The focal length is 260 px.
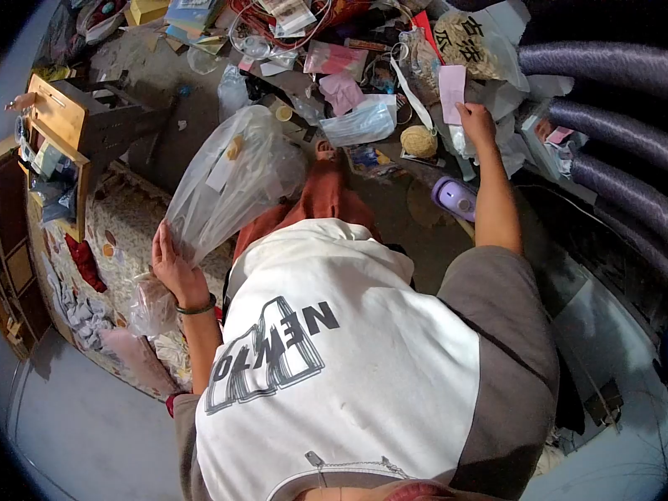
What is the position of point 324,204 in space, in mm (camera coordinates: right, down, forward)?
(-19, -89, 497)

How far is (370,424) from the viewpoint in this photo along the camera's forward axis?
14.6 centimetres

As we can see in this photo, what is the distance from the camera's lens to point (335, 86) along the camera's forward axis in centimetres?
51.9

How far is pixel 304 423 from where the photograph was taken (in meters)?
0.157

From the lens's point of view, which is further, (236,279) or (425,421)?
(236,279)

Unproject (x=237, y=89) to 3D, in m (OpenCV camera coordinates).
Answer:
(-0.452, -0.721, 0.938)

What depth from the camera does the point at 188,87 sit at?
972 mm

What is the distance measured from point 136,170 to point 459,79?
1.525 m

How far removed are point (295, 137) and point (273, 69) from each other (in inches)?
26.56

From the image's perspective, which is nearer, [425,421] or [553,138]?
[425,421]

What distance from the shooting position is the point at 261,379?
0.187 meters

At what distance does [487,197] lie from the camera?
0.369 m

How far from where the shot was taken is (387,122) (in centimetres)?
56.5

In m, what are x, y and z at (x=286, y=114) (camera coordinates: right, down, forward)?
(-0.227, -0.621, 1.046)

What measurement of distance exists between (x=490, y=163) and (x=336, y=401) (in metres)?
0.428

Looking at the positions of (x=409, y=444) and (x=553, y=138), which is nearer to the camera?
(x=409, y=444)

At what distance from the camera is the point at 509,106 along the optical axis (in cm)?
43.2

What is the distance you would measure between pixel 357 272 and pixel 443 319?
0.455 ft

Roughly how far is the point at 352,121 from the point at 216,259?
2.652ft

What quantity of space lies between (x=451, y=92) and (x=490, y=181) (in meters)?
0.233

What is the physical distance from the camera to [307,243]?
36.9 cm
